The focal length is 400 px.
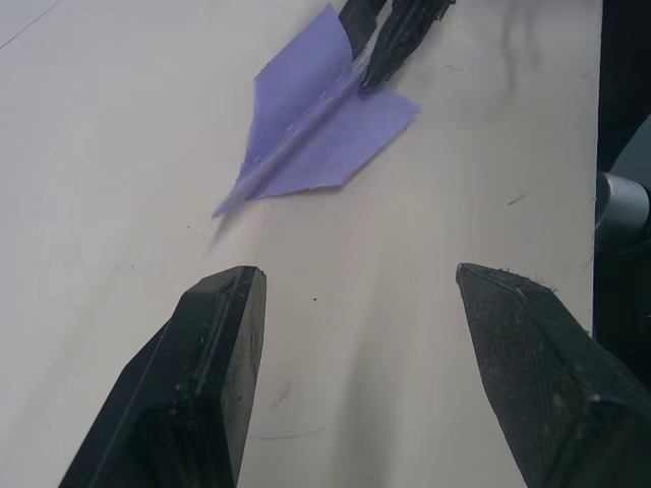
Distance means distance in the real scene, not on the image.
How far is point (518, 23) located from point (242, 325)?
31.6 cm

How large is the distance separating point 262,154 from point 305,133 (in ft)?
0.092

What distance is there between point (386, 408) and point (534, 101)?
0.689 ft

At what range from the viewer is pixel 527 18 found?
0.946 ft

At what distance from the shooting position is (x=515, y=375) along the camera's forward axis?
0.072 m

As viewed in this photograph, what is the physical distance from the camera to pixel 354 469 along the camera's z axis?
0.157m

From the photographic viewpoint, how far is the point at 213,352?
2.40 inches

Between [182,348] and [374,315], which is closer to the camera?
[182,348]

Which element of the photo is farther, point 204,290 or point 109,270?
point 109,270

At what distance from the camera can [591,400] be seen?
0.178 ft

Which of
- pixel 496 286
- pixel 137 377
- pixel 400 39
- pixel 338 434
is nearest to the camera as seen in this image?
pixel 137 377

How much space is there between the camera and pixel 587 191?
222 millimetres

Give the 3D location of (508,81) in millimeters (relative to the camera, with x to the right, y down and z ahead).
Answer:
(119, -105, 258)

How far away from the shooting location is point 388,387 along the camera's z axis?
170 mm

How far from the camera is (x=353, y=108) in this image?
0.806 ft

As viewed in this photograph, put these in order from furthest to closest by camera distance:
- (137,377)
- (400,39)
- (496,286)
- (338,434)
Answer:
(400,39)
(338,434)
(496,286)
(137,377)

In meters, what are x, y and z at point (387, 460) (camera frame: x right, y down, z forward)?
(0.024, 0.086, 0.157)

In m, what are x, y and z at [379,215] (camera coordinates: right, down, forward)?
(0.028, -0.015, 0.212)

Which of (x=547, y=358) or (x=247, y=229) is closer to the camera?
(x=547, y=358)

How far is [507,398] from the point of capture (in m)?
0.075

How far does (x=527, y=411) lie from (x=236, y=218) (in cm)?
17.3

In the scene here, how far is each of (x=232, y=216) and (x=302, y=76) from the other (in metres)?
0.100

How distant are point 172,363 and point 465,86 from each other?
0.255 m
